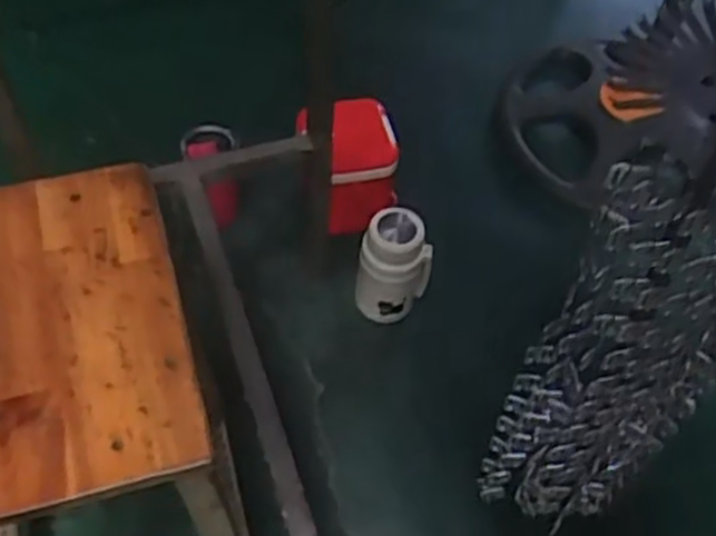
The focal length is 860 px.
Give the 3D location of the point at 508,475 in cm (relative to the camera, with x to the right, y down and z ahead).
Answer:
(19.4, 26.8, 109.7)

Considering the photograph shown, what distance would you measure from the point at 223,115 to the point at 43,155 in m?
0.35

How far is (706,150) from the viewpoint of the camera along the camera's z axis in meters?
0.63

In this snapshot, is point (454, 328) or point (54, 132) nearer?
point (454, 328)

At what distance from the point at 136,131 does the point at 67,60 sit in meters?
0.18

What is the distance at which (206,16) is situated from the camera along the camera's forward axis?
1599 mm

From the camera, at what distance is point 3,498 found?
59.2 cm

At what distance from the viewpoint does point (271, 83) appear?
1.70 meters

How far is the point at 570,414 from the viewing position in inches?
35.65

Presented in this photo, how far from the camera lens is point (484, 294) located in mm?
1442

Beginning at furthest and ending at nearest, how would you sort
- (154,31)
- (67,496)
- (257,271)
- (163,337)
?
(154,31) → (257,271) → (163,337) → (67,496)

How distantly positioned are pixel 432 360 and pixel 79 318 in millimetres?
783

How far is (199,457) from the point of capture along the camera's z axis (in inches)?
24.45

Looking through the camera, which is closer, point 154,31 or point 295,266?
point 295,266

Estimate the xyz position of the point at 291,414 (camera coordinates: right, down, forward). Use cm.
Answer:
(-10.0, 22.0, 129.0)

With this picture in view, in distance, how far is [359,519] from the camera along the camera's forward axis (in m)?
1.22

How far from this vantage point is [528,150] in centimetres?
161.8

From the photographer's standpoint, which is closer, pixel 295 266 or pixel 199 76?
pixel 295 266

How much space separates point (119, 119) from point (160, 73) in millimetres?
123

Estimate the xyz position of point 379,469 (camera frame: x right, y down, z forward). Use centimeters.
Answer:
(3.2, 30.0, 127.2)

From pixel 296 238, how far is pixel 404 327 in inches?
9.07

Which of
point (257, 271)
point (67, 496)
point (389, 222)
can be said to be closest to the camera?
point (67, 496)

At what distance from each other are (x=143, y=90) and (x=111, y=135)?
0.11 m
